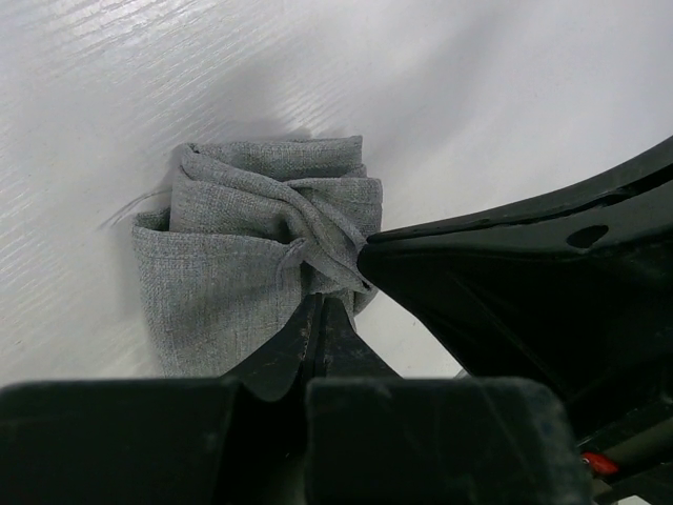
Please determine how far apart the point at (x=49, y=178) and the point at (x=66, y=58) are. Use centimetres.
~3.7 cm
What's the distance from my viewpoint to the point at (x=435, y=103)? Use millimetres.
~216 mm
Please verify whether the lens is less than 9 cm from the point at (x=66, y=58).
No
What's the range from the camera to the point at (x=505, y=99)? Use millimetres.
~246 mm
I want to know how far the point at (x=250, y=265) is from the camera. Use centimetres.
~15.2 cm
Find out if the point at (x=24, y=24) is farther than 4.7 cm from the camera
Yes
